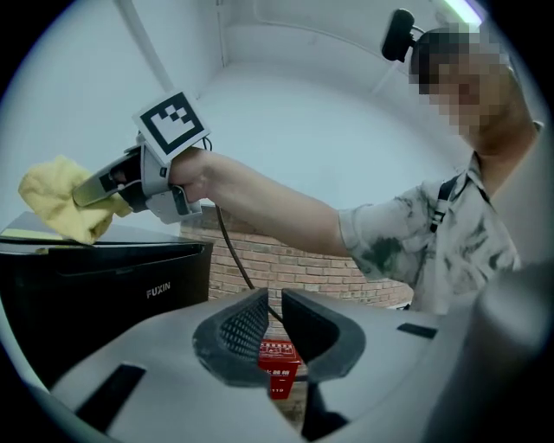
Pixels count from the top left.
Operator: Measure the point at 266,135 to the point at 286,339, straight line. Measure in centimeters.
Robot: 144.8
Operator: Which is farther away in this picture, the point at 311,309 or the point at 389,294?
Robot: point at 389,294
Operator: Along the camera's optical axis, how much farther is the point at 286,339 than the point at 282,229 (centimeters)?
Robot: 56.0
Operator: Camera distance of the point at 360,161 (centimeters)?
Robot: 82.7
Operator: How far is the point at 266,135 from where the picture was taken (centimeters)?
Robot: 77.8
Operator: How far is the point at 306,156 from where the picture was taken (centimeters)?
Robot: 78.4
